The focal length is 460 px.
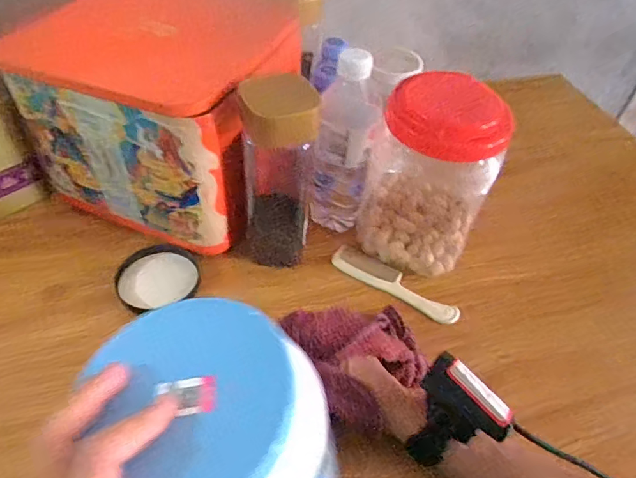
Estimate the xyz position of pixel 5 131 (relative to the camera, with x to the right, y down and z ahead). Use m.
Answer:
(-0.327, -0.112, 0.482)

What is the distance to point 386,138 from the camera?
46.0 cm

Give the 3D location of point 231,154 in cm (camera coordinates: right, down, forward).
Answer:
(-8.7, -8.4, 46.2)

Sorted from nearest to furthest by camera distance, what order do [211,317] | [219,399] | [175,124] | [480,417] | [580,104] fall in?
[219,399], [211,317], [480,417], [175,124], [580,104]

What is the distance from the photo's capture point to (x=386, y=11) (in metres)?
0.694

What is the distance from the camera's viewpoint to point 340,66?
44.0cm

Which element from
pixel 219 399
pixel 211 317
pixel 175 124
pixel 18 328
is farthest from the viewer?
pixel 18 328

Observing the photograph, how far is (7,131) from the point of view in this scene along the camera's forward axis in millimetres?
483

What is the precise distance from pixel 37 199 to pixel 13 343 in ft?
0.611

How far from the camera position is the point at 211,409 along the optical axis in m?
0.242

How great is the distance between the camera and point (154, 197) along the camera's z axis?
1.526ft

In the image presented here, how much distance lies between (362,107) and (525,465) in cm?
34.1

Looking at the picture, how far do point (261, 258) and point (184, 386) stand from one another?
273 mm

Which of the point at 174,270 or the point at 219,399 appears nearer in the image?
the point at 219,399

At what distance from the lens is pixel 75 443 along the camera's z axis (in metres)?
0.214

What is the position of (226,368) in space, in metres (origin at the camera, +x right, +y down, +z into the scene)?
(-0.051, 0.072, 0.257)

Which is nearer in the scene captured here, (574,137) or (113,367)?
(113,367)

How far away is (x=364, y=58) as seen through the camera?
1.422ft

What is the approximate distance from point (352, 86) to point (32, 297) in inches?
15.27

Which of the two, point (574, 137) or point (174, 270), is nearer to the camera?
point (174, 270)

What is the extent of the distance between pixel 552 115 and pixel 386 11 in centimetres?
32.8

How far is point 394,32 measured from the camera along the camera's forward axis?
71.6cm

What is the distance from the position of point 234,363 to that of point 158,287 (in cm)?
26.5
